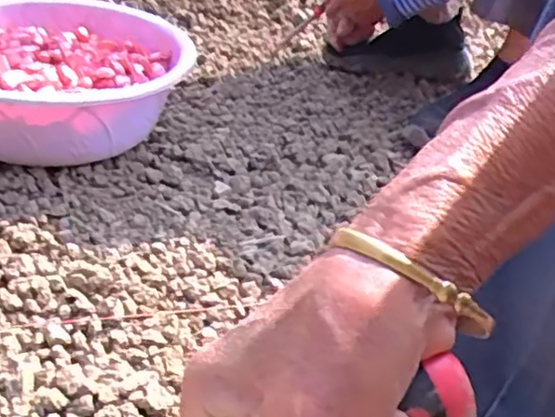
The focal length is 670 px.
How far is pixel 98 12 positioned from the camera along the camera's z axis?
3.274 feet

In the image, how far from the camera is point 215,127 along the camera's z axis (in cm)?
100.4

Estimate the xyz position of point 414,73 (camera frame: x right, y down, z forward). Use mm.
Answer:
(267, -264, 1330)

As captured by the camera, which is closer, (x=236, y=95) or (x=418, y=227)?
(x=418, y=227)

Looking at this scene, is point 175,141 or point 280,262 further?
point 175,141

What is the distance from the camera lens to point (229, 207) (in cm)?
81.3

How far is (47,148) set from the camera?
0.790 meters

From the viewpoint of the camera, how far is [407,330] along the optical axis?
0.657 feet

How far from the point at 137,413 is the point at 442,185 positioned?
1.238ft

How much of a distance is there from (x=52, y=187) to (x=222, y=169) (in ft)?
0.721

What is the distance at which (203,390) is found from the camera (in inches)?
8.66

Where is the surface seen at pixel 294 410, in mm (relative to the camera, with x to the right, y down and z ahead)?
(5, 58, 193)

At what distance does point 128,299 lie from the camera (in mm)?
631

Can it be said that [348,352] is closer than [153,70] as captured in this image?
Yes

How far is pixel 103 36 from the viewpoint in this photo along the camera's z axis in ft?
3.238

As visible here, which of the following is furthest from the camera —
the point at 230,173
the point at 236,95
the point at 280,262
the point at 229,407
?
the point at 236,95

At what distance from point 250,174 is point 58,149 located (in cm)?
24.7

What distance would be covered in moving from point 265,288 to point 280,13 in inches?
39.04

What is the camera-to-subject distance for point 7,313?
597 mm

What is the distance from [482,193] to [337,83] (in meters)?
1.023

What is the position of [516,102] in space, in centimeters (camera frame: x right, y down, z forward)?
(8.1, -3.6, 23.3)

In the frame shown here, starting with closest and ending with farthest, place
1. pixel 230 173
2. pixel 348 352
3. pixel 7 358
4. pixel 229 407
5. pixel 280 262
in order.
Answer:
pixel 348 352
pixel 229 407
pixel 7 358
pixel 280 262
pixel 230 173

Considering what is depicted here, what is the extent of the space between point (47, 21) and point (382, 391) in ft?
3.024
